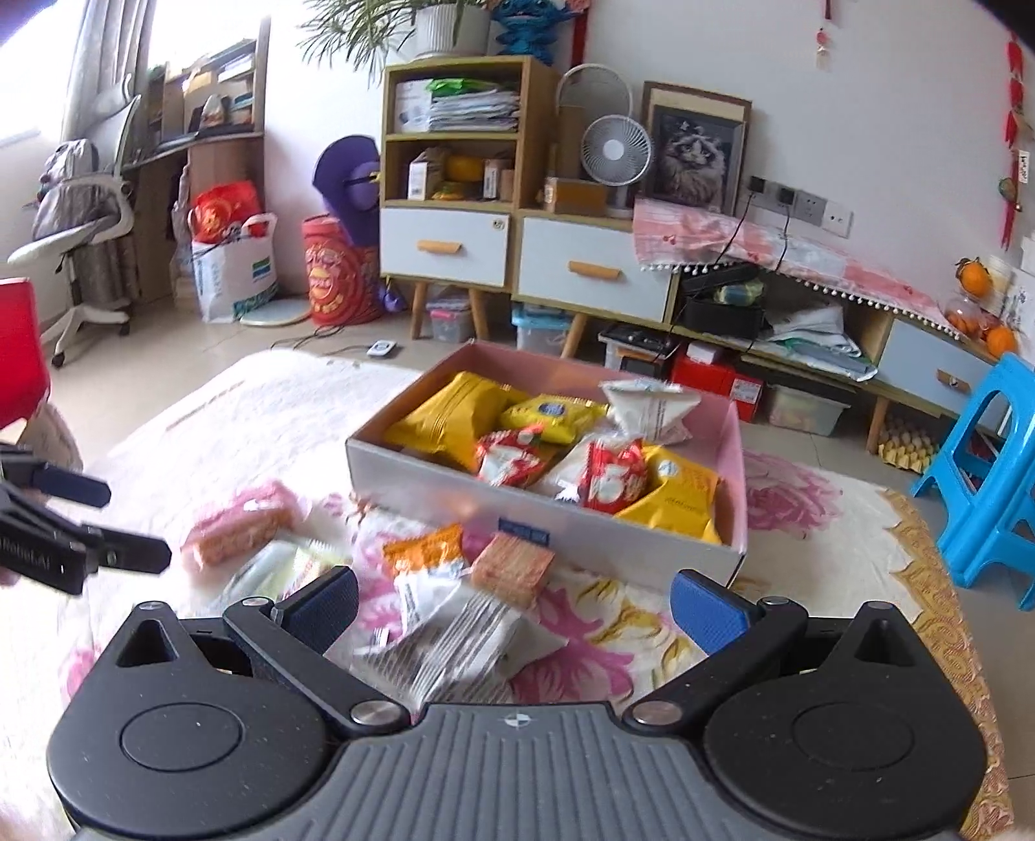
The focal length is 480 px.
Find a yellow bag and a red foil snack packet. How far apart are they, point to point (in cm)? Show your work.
Yellow bag: at (677, 503), depth ≈ 27.2 cm
Red foil snack packet: at (612, 483), depth ≈ 27.7 cm
Gap across the image ≈ 4.0 cm
Depth gap = 27.7 − 27.2 = 0.5 cm
Total distance = √(gap across the image² + depth gap²) = √(4.0² + 0.5²) = 4.0 cm
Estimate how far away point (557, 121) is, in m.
0.990
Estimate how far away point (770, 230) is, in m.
0.933
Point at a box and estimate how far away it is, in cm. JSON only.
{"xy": [573, 196], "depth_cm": 99.4}
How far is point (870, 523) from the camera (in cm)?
33.5
